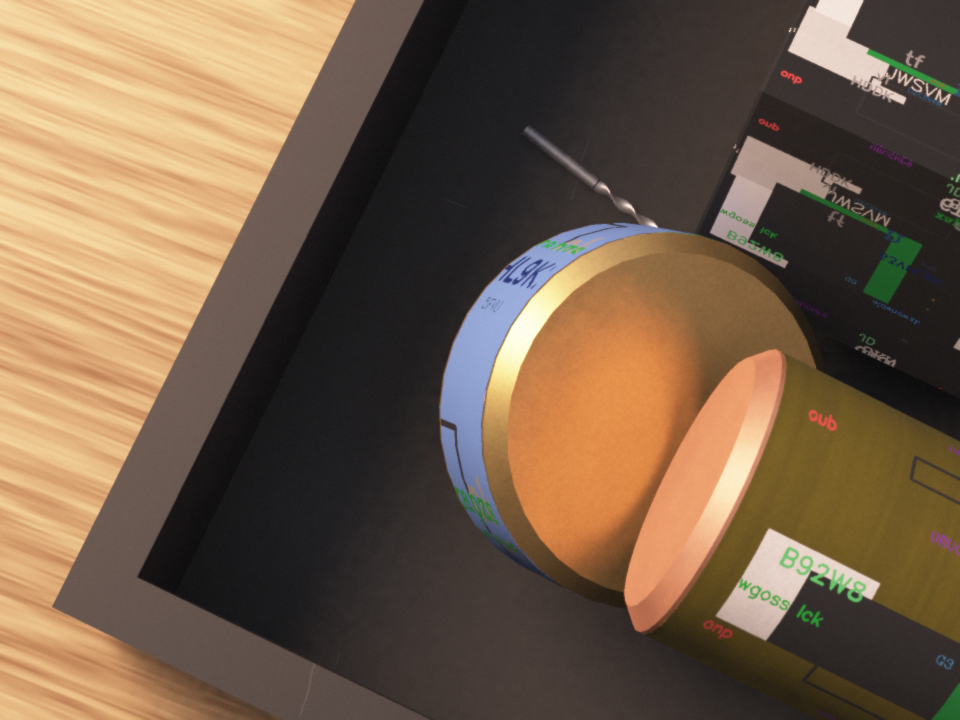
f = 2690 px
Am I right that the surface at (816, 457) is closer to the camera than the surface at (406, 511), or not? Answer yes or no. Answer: Yes.
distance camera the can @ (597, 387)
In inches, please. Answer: 23.2
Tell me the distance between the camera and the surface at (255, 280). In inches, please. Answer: 23.5
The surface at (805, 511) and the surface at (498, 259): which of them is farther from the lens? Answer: surface at (498, 259)
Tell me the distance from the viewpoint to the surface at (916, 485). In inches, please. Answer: 21.4
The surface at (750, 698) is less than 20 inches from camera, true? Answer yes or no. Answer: No.
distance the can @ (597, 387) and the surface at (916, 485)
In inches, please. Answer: 3.1
